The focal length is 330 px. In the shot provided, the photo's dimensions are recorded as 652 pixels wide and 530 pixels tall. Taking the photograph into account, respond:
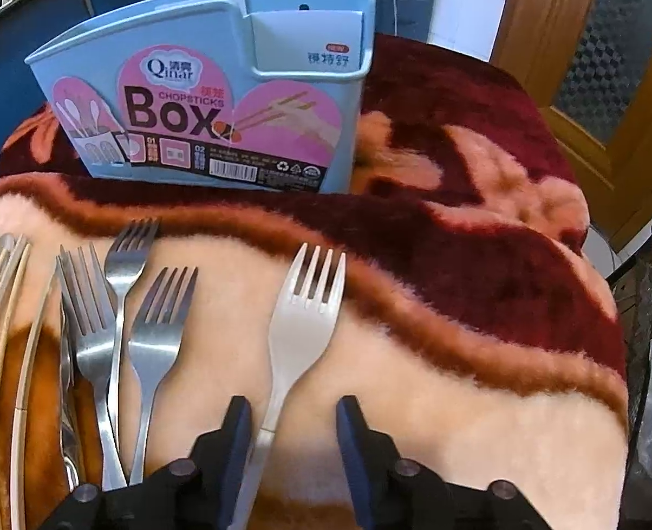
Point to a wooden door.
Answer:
(615, 53)

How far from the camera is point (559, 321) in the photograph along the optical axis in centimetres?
14.2

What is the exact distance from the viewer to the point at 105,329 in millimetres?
123

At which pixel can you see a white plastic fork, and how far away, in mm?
(298, 324), 132 mm

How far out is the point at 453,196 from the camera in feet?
0.66

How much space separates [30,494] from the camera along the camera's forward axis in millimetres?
78

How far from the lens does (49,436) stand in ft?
0.32

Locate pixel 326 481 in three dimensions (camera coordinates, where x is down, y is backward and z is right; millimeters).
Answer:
(77, -101, 2)

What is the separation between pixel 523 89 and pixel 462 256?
1.046ft

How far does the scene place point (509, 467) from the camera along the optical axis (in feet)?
0.34

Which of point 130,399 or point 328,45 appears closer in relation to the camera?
point 130,399

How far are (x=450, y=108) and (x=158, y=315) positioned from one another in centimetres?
26.1

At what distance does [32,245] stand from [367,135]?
23.2cm

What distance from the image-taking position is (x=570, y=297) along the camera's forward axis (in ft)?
0.49

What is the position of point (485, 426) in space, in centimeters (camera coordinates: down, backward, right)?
(6.3, -11.4, 6.8)

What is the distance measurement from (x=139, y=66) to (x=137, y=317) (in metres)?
0.12

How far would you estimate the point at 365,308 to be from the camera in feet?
0.46

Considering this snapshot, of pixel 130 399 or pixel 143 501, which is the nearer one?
pixel 143 501

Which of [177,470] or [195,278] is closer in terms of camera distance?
[177,470]
